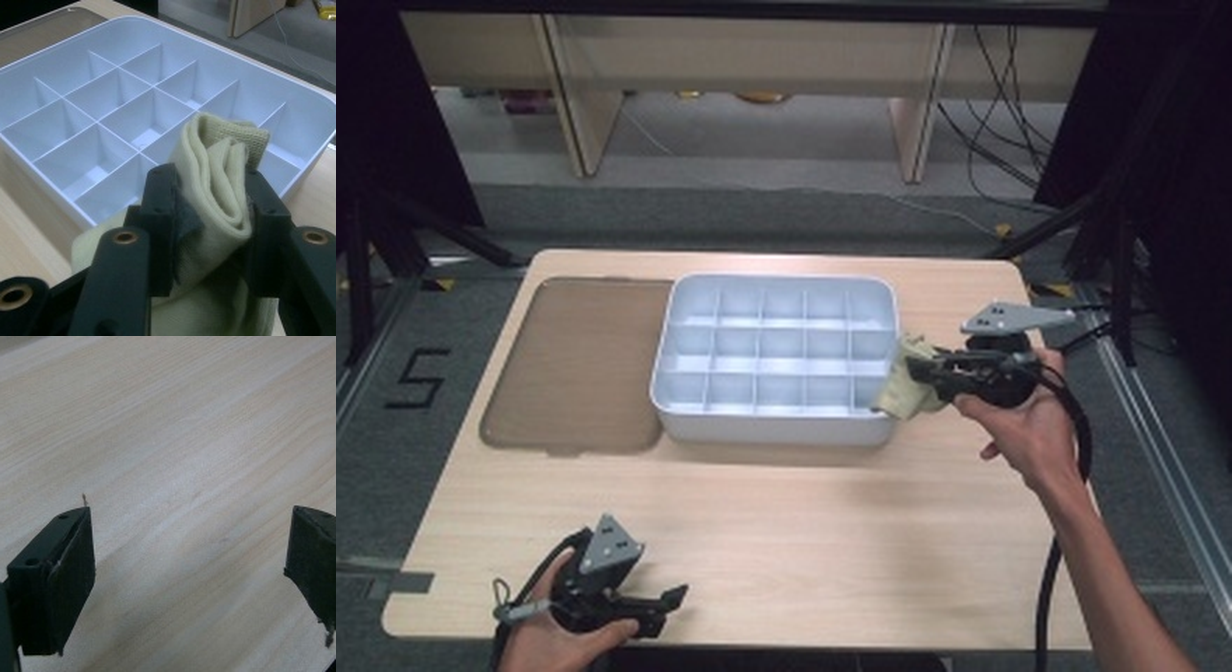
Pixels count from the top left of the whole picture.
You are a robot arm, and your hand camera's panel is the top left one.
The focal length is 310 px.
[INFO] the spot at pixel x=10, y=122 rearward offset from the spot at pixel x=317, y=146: 5.3 centimeters
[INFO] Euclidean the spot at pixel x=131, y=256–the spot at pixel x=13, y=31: 59.9 centimeters
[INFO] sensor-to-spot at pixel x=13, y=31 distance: 53.4 centimeters
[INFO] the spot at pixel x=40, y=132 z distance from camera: 33.1 centimeters
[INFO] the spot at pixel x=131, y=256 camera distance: 6.2 centimeters
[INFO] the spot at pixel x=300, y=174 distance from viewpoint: 22.6 centimeters
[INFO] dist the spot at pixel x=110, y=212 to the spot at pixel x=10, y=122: 17.8 centimeters
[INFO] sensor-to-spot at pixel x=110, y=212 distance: 29.1 centimeters
